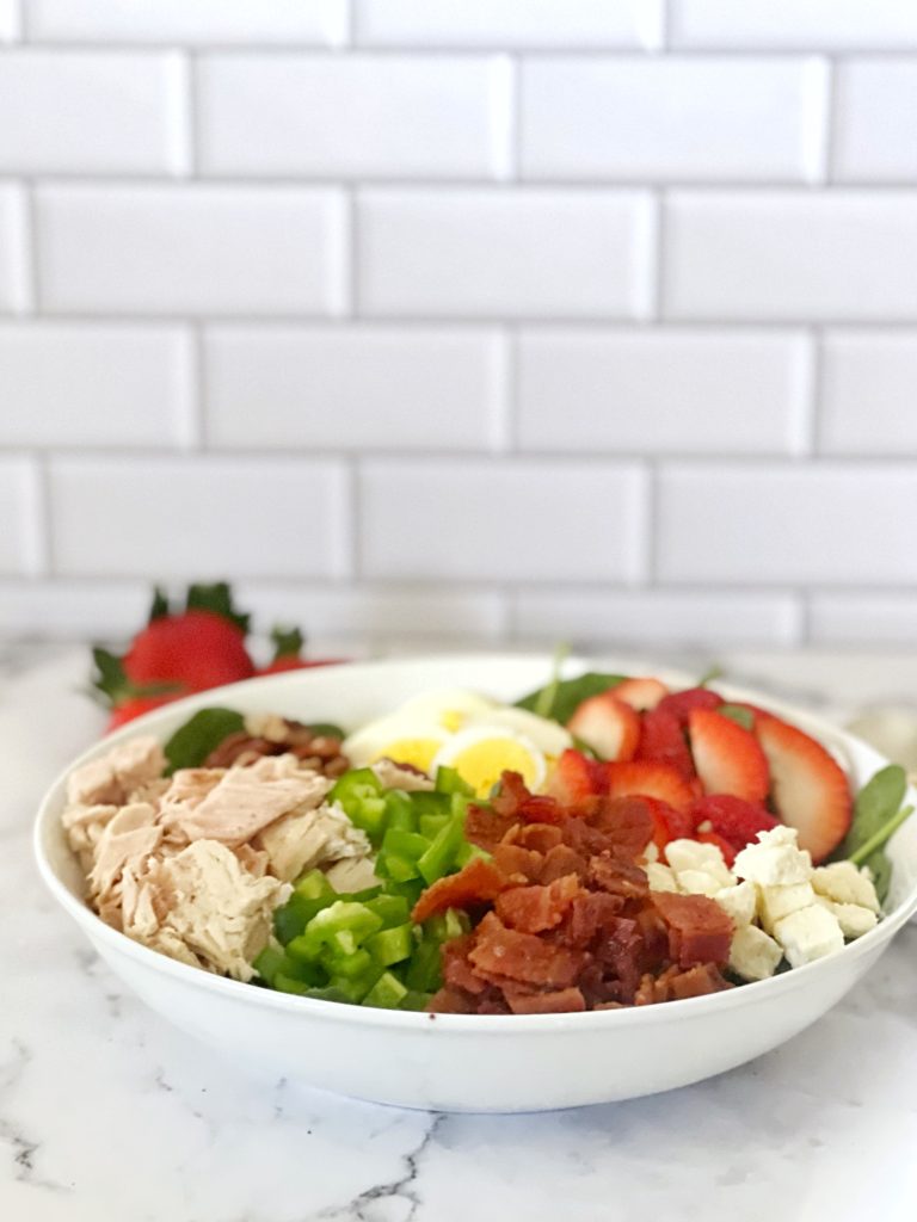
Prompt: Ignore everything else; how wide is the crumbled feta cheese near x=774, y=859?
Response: 2.2 cm

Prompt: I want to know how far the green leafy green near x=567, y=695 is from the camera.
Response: 81.9 cm

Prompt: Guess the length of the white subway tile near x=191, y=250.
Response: 12.5 cm

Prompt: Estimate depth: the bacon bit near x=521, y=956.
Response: 61.3 cm

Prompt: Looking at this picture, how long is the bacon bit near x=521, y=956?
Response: 2.9 cm

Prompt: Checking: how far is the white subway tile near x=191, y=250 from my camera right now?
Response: 92.5 cm

